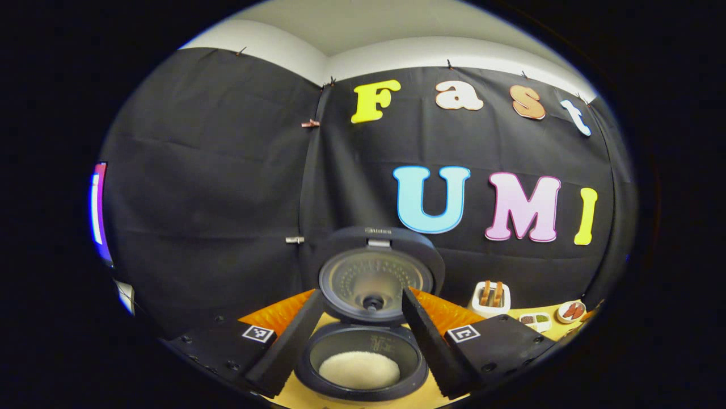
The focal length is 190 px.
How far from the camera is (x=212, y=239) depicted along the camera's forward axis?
1.718 ft

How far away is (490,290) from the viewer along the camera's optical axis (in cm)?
38.4

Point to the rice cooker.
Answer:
[363,353]

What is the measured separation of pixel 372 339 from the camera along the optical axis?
0.926ft

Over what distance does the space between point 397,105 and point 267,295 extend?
1.254m

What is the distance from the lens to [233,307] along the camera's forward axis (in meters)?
0.546

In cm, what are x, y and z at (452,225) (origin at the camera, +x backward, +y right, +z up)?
(-64.2, 34.8, -7.9)

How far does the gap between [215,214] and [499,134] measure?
1.224m

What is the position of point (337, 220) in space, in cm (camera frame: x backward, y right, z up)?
(-88.7, -12.4, -7.1)

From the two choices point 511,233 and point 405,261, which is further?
point 511,233

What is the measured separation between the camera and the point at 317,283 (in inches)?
11.44

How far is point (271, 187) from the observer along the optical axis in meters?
0.775

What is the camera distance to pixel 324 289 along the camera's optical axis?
0.297m

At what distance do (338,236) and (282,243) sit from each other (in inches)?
27.42

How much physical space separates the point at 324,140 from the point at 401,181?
0.525m

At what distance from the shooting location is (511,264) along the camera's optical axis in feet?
1.615

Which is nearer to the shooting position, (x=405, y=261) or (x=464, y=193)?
(x=405, y=261)
